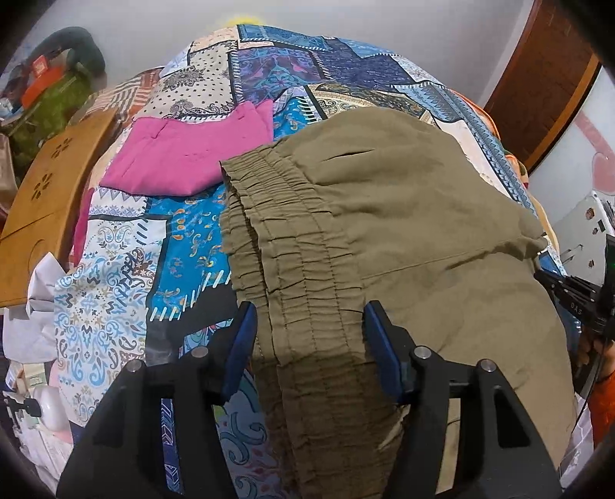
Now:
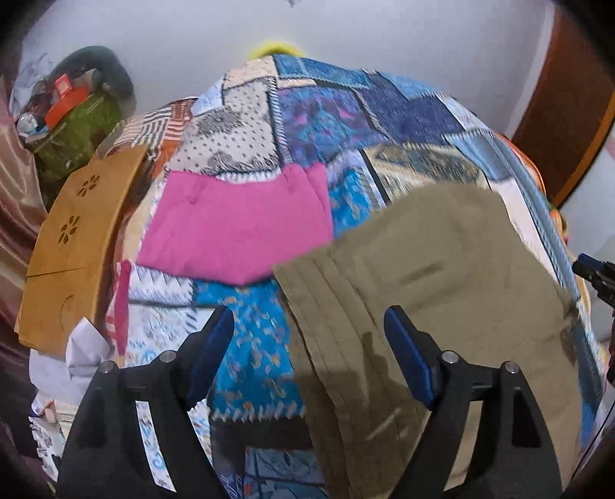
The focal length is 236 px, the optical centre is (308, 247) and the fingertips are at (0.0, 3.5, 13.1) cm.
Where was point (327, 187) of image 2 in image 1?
[272, 114]
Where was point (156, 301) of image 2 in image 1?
[113, 215]
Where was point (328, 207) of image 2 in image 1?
[271, 126]
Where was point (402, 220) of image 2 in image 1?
[339, 127]
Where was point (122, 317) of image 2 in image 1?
[81, 234]
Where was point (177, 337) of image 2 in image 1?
[127, 245]
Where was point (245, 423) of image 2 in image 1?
[179, 319]
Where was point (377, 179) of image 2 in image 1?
[316, 103]
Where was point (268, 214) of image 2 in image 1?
[218, 138]
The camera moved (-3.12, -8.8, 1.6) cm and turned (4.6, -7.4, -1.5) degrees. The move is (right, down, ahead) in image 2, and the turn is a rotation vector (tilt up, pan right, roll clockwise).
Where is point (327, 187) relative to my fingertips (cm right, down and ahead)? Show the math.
Match in image 1: (272, 114)
Lens distortion: too large to triangulate
Depth ≈ 29.5 cm
Right of the camera = (x - centre x) × depth / focal length = (327 - 308) × 29.5 / 236 = 2.4 cm
Down from the camera = (y - centre y) × depth / focal length = (187 - 247) × 29.5 / 236 = -7.5 cm
Offset = (right, down, depth) - fingertips = (2.4, -7.5, 29.5) - (0.0, 3.5, 13.1) = (2.4, -11.0, 16.4) cm
If I closed now, would that point be between the fingertips? no
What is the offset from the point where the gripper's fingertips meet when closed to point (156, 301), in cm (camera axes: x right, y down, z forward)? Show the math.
Match in image 1: (113, 215)
Lens distortion: too large to triangulate
Depth ≈ 22.4 cm
Right of the camera ≈ -17.4 cm
Down from the camera ≈ 6.3 cm
Offset = (right, down, depth) - fingertips = (-17.4, 6.3, 22.4) - (0.0, 3.5, 13.1) = (-17.4, 2.8, 9.3) cm
If I closed now, would that point be between the fingertips? no
